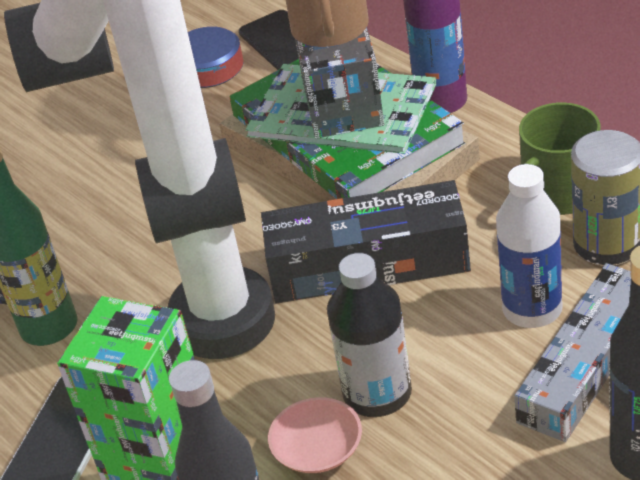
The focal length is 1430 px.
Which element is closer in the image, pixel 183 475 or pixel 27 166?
pixel 183 475

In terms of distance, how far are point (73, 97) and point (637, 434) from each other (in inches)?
33.70

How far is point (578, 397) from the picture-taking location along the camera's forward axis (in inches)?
48.39

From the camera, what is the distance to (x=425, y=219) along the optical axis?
4.528ft

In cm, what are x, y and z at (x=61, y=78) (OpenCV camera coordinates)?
(-23.7, -14.8, 131.5)

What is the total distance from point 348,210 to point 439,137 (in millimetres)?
142

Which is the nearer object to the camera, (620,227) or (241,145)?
(620,227)

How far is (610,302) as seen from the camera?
51.21 inches

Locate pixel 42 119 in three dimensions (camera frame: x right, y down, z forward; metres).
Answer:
(-0.329, -0.143, 1.697)

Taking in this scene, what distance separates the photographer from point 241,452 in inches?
42.68

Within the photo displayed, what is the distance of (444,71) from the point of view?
1.561 m

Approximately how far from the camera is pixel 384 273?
4.590ft

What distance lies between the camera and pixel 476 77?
270.7 centimetres

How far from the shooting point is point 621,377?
112.6cm

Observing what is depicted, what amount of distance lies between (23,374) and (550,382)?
1.670ft

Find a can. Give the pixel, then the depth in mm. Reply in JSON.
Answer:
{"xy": [215, 55], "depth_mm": 1685}

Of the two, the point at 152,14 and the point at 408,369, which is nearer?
the point at 152,14

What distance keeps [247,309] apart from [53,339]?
0.663 ft
